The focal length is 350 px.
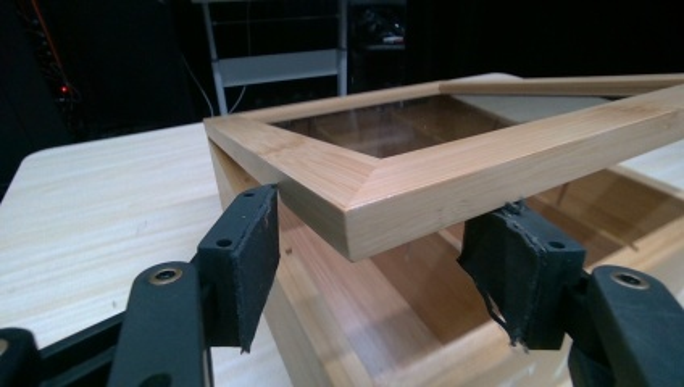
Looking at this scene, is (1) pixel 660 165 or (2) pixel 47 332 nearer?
(2) pixel 47 332

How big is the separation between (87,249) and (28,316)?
2.45 inches

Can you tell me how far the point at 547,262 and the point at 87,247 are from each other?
1.022 ft

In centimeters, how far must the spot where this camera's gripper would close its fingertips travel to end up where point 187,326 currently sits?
7.0

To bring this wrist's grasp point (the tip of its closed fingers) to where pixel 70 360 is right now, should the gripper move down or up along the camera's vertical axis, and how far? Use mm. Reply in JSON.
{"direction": "down", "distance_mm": 21}

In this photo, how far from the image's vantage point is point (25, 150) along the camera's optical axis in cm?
128.6

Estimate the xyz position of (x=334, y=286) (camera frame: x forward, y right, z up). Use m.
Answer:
(0.236, -0.004, -0.063)

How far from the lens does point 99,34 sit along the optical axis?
63.58 inches

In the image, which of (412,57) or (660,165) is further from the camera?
(412,57)

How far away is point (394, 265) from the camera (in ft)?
0.806

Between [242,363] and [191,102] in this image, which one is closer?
[242,363]

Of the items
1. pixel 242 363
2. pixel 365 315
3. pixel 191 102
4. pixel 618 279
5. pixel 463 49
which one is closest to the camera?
pixel 618 279

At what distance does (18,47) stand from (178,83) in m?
0.629

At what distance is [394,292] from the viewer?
230mm

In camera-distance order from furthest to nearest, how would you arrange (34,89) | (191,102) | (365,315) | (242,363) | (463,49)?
(191,102), (463,49), (34,89), (365,315), (242,363)

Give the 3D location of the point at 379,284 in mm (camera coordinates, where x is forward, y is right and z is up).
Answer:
(236, 27, -62)

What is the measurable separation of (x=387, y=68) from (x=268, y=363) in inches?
91.02

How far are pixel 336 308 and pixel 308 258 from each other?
5.1cm

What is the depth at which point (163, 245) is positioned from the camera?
27.1 cm

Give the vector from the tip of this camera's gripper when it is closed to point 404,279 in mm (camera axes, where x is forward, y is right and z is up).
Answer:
(122, 32, -52)

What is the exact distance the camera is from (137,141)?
1.436ft

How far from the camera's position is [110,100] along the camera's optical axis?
1809 millimetres

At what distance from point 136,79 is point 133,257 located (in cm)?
181.1

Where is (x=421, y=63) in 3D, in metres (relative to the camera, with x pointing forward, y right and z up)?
(1.803, 0.422, 0.669)

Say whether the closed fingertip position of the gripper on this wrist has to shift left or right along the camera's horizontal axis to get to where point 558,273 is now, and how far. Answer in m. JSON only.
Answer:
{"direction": "right", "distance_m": 0.032}

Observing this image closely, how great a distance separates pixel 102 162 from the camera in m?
0.389

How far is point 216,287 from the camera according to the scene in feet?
0.227
